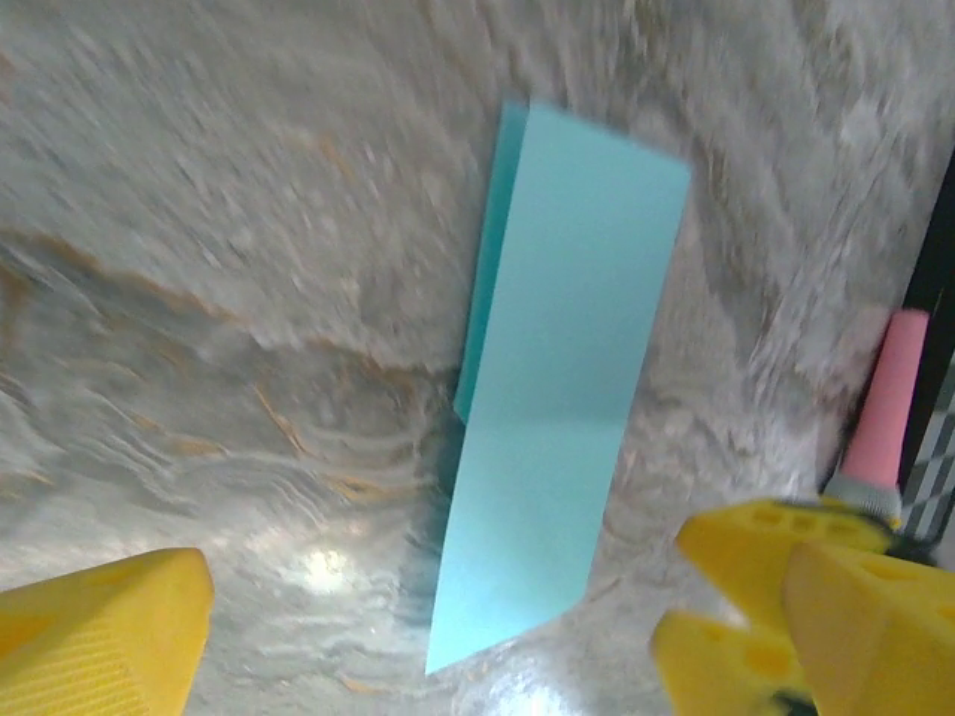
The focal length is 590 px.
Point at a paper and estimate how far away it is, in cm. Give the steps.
Pixel: (560, 388)
Opposite edges: (509, 637), (599, 127)
Apparent span = sqrt((599 - 509)**2 + (637 - 127)**2) = 518 px
Actual span ~ 20.1 cm
Depth = focal length * actual span / apparent span = 590 * 20.1 / 518 = 22.9 cm
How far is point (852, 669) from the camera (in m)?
0.077
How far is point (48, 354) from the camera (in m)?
0.128
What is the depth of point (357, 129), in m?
0.156
